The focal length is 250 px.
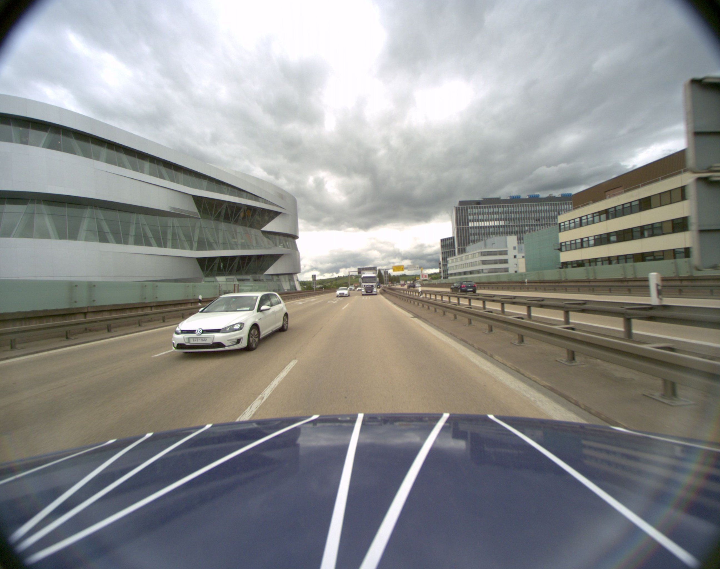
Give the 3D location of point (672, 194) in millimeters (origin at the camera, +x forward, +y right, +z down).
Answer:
(35888, 44107, -13142)

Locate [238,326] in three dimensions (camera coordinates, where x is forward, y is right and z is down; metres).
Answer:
(5.96, -2.91, 0.92)

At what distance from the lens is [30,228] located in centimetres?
3842

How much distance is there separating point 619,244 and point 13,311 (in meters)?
65.6

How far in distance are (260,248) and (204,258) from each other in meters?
18.6

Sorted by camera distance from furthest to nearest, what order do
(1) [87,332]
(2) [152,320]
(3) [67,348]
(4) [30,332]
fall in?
(2) [152,320] > (1) [87,332] > (3) [67,348] > (4) [30,332]

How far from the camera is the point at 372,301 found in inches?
1044

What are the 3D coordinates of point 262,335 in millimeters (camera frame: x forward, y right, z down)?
(6876, -2699, 1310)

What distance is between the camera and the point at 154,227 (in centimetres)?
5074

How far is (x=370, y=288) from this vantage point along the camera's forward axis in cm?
4061

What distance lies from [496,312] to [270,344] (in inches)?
351

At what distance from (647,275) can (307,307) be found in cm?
2420

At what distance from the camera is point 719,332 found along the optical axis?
10.9ft

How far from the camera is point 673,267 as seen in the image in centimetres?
1532

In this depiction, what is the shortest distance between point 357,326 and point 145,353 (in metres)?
6.63

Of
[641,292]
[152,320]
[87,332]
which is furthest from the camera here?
[641,292]

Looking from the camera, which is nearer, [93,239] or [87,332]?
[87,332]

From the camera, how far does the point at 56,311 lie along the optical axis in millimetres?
8904

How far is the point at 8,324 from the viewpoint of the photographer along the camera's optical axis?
25.1 feet

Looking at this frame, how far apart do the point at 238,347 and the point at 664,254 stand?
187 ft

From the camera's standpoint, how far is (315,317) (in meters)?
13.8

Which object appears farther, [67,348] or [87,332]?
[87,332]

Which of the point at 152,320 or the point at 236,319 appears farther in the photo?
the point at 152,320
